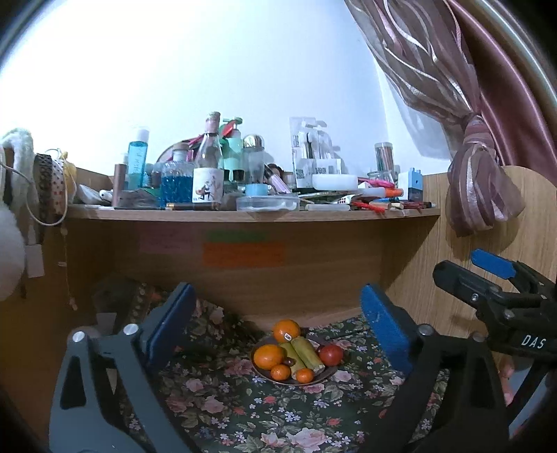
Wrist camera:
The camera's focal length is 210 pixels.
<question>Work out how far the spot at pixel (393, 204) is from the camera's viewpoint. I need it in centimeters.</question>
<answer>37.6</answer>
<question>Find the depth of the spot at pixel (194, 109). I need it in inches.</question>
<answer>18.6</answer>
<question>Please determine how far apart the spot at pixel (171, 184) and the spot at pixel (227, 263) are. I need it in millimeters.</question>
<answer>261</answer>
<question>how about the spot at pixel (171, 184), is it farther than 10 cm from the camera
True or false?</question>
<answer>true</answer>
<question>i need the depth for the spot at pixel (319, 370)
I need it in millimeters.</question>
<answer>345</answer>
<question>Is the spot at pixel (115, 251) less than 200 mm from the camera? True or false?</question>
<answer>false</answer>
